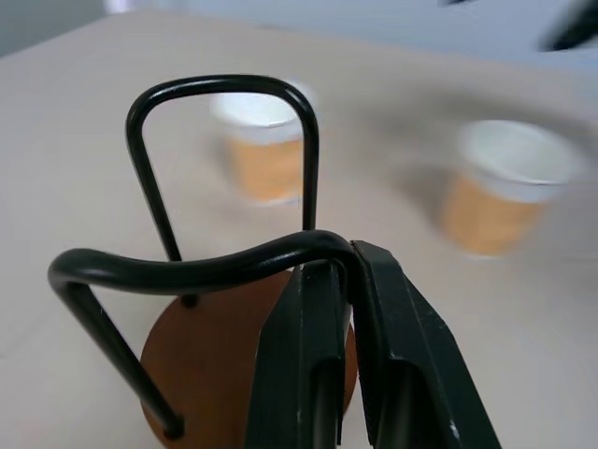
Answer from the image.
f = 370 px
Input: I want to know how far the surface at x=159, y=271 is from the camera.
Output: 66mm
Input: I want to know how far the surface at x=144, y=268 is from the camera.
Output: 66mm
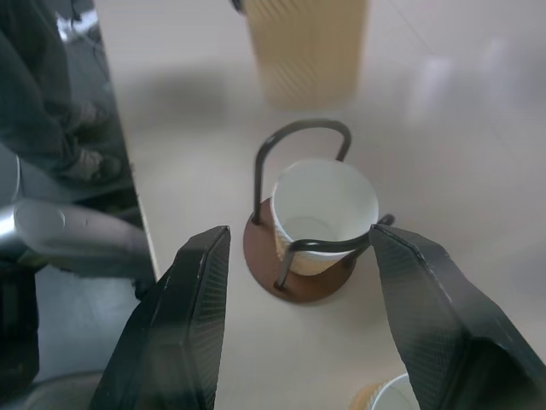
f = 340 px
Input: I want to know how far the surface at x=246, y=237 is from the camera.
Output: 305mm
Input: I want to know how far the surface at x=50, y=61 is from the camera.
Output: 878mm
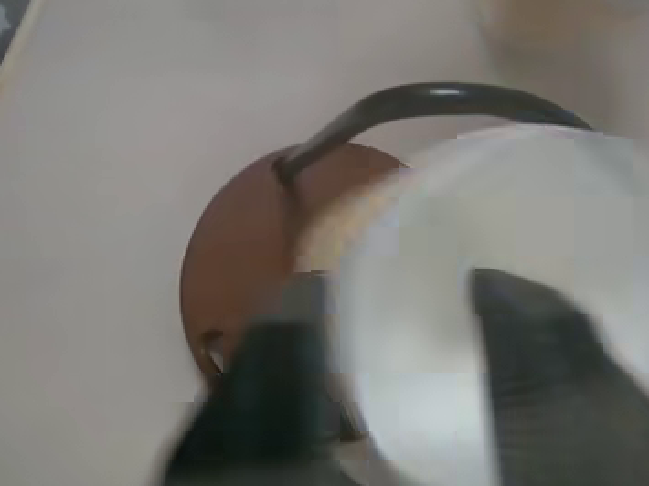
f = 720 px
Input: I want to know how far the surface at x=123, y=212 is from the camera.
Output: 245mm
Input: I want to know how far the surface at x=267, y=247 is from the camera.
Output: 249mm
